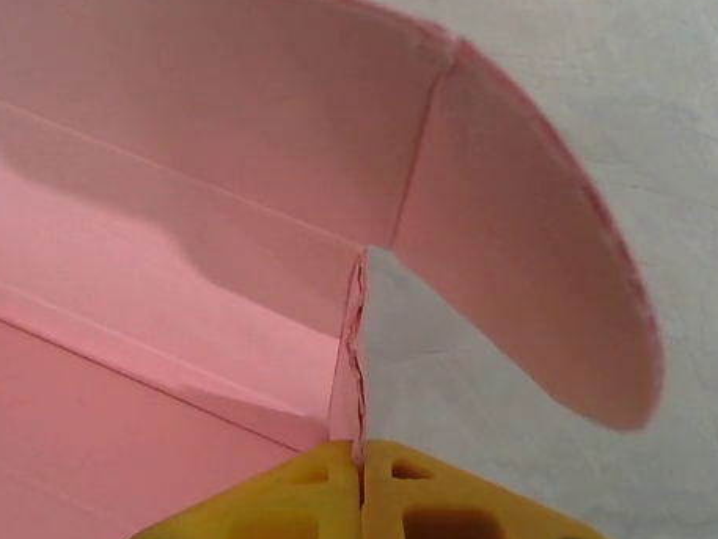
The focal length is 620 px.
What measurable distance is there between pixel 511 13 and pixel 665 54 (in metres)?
0.074

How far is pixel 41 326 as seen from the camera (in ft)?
0.651

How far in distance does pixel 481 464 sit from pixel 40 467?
0.145 meters

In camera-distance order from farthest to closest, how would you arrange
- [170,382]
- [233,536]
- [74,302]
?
[170,382]
[74,302]
[233,536]

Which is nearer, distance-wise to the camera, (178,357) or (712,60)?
(178,357)

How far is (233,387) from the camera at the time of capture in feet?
0.581

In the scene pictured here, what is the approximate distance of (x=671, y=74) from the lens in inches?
11.02

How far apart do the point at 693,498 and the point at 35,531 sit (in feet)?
0.705

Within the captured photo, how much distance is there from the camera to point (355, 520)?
0.069 meters

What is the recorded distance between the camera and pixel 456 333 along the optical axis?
0.227 meters

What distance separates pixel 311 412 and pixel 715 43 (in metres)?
0.263

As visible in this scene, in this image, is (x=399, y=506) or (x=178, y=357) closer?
(x=399, y=506)

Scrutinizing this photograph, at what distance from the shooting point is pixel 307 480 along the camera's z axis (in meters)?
0.081

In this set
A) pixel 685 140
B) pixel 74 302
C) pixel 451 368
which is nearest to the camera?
pixel 74 302

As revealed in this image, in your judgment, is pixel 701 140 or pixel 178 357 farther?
pixel 701 140

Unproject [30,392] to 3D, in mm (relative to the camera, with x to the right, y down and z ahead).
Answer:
(-111, 41, 207)

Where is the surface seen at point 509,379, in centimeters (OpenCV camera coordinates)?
(5.4, 3.9, 22.2)

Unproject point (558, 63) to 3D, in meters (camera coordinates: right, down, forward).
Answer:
(0.091, -0.094, 0.278)

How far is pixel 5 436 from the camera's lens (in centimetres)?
20.1

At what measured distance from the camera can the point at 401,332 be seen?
0.225m

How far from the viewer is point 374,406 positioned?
215mm

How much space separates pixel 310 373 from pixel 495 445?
0.094m

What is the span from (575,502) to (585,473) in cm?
1.0
